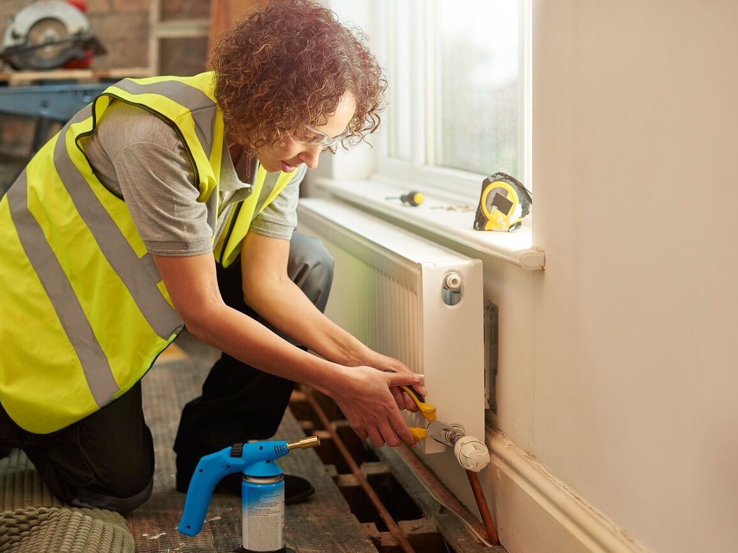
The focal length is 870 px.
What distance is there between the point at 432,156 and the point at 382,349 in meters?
0.76

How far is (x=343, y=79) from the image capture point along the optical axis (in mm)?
1342

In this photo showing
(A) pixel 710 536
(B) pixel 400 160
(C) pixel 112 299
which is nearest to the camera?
(A) pixel 710 536

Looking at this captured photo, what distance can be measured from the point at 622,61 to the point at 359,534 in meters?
0.97

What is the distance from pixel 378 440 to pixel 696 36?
0.82m

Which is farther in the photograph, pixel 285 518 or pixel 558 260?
pixel 285 518

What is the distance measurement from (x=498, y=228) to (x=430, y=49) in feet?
3.00

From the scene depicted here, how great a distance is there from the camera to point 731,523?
1.06 meters

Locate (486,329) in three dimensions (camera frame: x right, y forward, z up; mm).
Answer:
(226, 1682, -102)

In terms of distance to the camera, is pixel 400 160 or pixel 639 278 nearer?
pixel 639 278

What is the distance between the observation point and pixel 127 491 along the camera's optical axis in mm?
1687

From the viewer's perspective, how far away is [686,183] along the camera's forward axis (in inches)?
42.6

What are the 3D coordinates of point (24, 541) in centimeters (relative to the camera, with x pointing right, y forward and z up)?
(-59, 146, -45)

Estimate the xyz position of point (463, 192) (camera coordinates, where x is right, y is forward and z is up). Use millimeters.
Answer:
(235, 2173, 209)

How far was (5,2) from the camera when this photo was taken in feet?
13.3

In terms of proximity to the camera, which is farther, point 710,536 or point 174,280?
point 174,280

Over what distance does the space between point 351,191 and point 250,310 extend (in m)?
0.82

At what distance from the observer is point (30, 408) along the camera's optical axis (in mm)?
1586

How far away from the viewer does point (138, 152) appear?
1374mm

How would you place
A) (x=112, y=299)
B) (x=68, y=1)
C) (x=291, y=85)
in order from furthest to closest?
1. (x=68, y=1)
2. (x=112, y=299)
3. (x=291, y=85)

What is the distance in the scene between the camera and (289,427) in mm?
2278

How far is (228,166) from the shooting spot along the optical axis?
151cm

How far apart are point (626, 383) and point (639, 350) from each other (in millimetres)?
63
